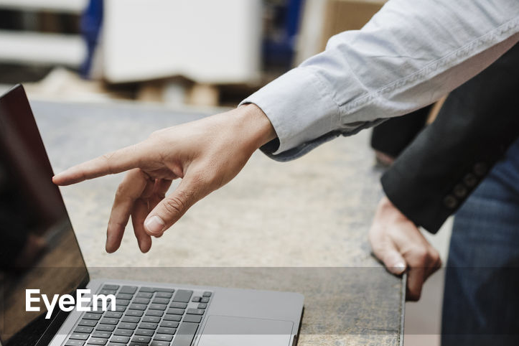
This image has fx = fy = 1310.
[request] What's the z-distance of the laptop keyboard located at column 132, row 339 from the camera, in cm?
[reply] The camera is 110.8 centimetres from the laptop keyboard located at column 132, row 339.
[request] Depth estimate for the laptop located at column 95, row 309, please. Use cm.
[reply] Roughly 116.1 centimetres.
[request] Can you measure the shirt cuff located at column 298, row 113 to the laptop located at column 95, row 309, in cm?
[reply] Just about 25.4 centimetres.
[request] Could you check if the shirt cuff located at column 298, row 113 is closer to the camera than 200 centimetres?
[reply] Yes
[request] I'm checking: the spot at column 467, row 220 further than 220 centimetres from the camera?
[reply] No
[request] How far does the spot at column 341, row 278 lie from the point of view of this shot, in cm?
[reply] Roughly 128.7 centimetres.
